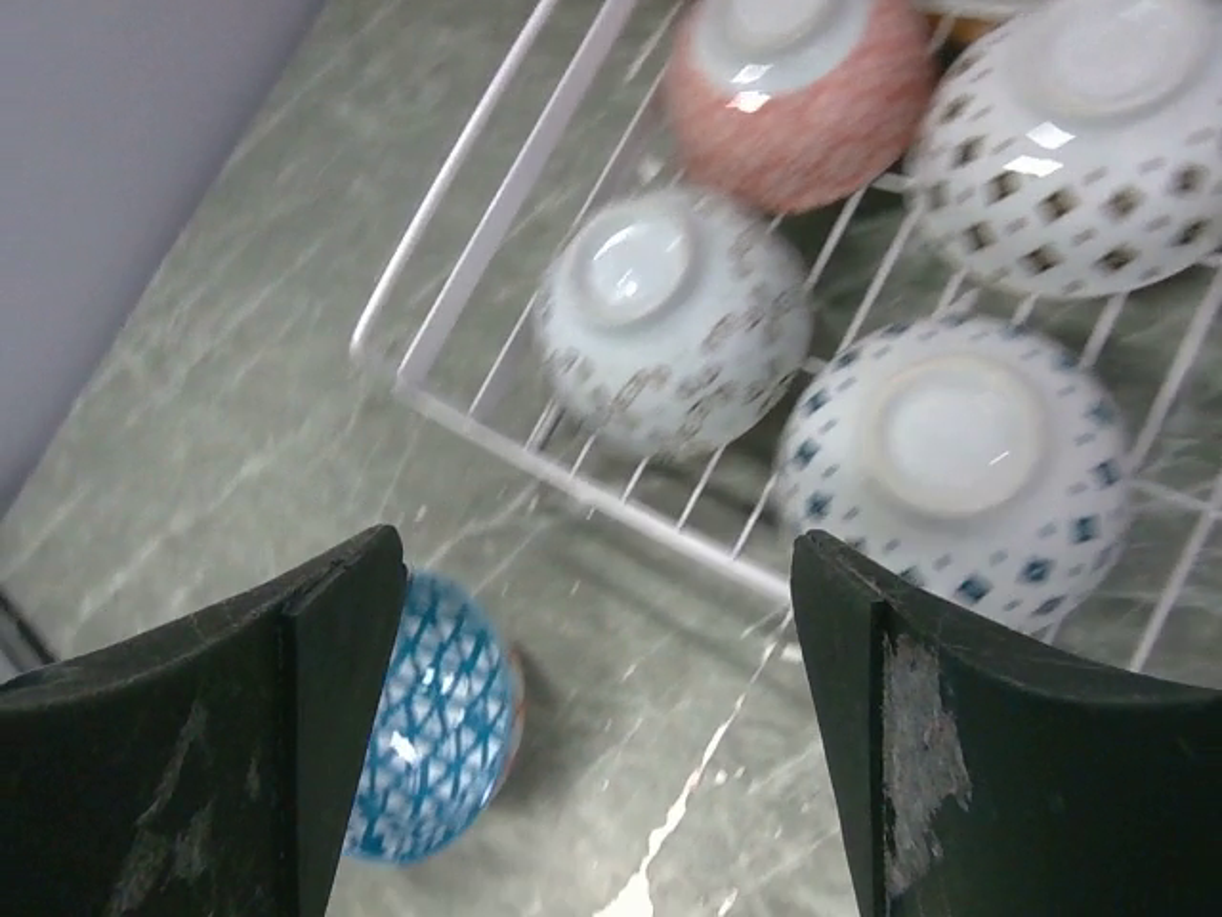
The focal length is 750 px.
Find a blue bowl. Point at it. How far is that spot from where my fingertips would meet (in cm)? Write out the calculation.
Where the fingertips would meet: at (609, 538), depth ≈ 14.9 cm
Blue bowl: at (447, 725), depth ≈ 29.1 cm
Ahead = object depth − fingertip depth = 29.1 − 14.9 = 14.2 cm
Right of the fingertips ≈ -6.6 cm
Down from the fingertips ≈ 8.9 cm
Straight-line distance = √(ahead² + right² + down²) = √(14.2² + (-6.6)² + 8.9²) = 18.0 cm
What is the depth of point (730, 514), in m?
0.34
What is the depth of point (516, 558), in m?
0.37
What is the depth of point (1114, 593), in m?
0.28
